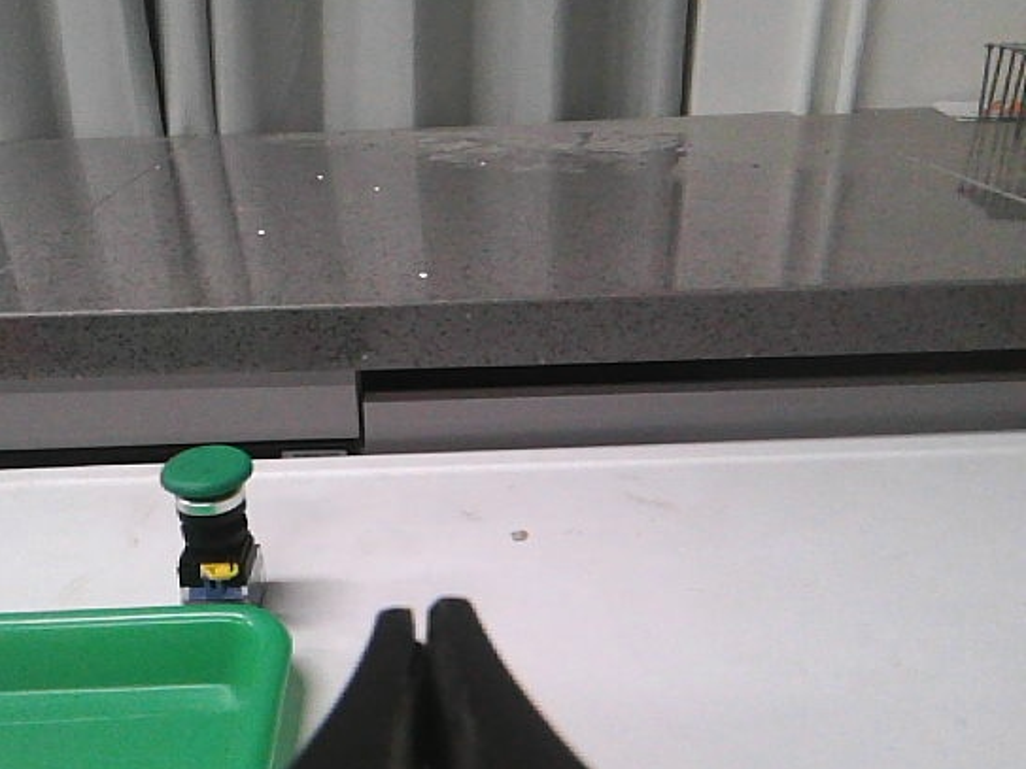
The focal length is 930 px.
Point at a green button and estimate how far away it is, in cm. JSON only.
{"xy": [208, 471], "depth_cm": 39.5}
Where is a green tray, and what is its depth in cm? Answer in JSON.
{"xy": [46, 752], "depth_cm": 35.8}
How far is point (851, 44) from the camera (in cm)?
101.6
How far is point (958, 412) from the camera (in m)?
0.56
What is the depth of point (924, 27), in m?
1.03
